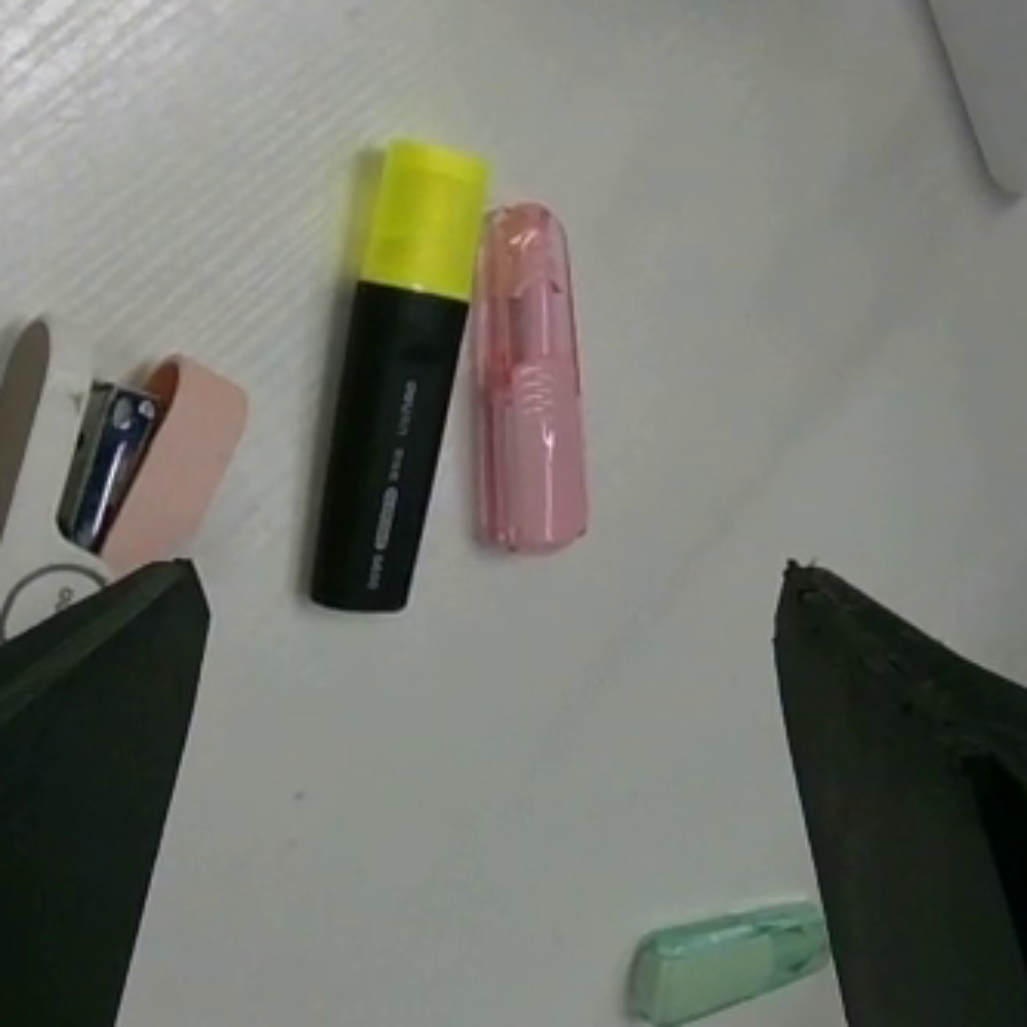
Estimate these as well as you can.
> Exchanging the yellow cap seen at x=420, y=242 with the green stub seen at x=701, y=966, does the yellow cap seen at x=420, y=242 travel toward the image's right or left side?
Right.
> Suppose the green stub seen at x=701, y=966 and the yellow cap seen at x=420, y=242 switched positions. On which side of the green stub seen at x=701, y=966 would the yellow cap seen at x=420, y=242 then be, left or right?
Right.
